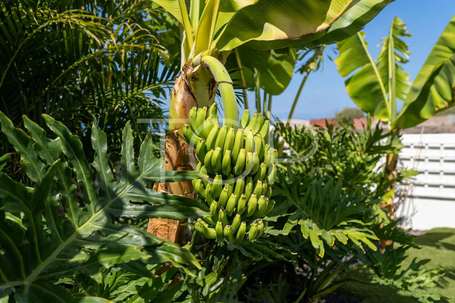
- range to the banana bunch at pixel [232, 173]: 1.78 metres
- depth at the banana tree trunk at pixel [175, 142]: 2.00 metres
- sensor-to-unripe banana at pixel [237, 144] distance: 1.71 metres
- closer to viewer the spot at pixel [67, 260] vs the spot at pixel [231, 170]: the spot at pixel [67, 260]
- range to the spot at pixel [224, 15]: 2.23 metres
- camera-to-spot at pixel [250, 165] distance: 1.71 metres
